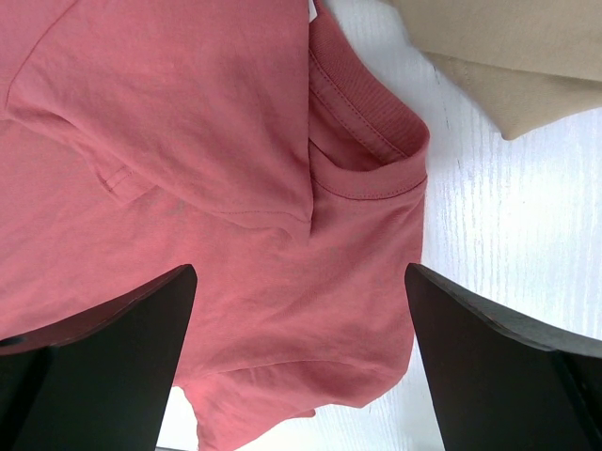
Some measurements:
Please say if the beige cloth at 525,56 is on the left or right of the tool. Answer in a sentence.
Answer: I'd say right.
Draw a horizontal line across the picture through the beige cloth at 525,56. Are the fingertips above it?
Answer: No.
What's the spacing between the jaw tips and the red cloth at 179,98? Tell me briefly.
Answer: About 12.5 cm straight-line.
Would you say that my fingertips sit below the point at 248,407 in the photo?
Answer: No.
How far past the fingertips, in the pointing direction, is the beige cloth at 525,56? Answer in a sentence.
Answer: I'd say 7.3 cm.
